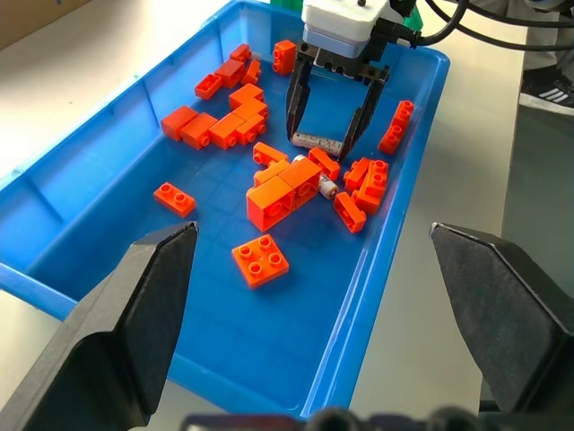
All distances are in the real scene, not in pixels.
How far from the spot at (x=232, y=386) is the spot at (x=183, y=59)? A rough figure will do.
Close to 0.28 m.
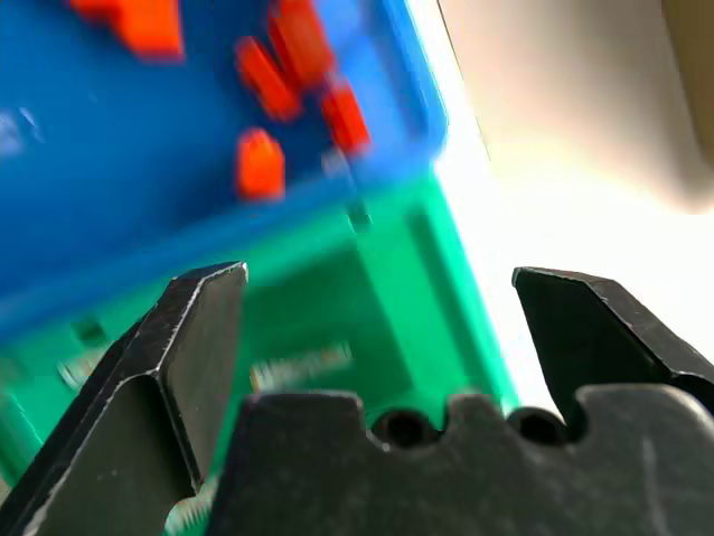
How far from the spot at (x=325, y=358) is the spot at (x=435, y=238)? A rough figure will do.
Close to 0.09 m.
